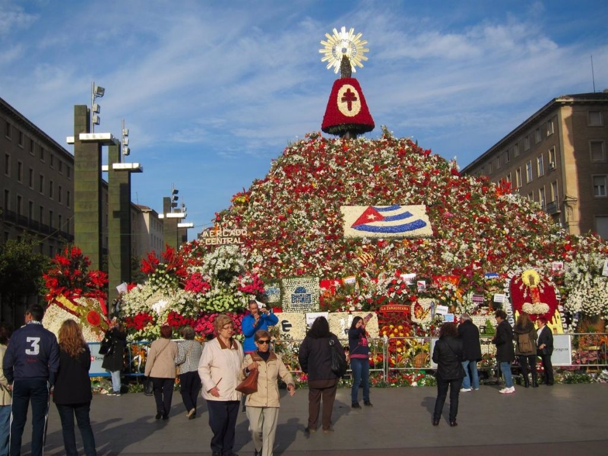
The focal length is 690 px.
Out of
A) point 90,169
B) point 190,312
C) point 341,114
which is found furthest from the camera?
point 341,114

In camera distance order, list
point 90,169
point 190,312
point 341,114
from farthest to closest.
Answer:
point 341,114 → point 90,169 → point 190,312

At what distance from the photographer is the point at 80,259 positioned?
1698 centimetres

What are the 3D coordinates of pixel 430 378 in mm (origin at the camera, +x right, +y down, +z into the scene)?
(2787, 3325, 15188)

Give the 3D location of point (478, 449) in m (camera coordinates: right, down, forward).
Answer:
(2.15, 2.72, 8.45)

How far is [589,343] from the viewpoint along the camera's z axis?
52.3 feet

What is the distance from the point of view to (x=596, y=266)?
18.1 meters

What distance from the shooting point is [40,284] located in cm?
3603

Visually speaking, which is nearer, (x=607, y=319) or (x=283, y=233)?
(x=607, y=319)

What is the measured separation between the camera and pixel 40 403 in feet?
25.6

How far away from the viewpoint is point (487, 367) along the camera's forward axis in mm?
15766

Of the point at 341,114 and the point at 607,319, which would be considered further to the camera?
the point at 341,114

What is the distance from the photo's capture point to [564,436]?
915cm

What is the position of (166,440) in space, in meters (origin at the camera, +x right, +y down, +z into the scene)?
(-1.89, 2.92, 9.45)

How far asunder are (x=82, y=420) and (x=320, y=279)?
13619mm

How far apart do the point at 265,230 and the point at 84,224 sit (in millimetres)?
6017

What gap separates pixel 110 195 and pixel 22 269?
1296cm

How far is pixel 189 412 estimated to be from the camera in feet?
36.9

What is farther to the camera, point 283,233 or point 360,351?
point 283,233

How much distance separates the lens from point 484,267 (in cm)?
2080

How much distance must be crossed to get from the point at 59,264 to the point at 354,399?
28.4ft

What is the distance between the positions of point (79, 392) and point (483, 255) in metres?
16.7

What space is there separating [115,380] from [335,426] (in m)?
6.15
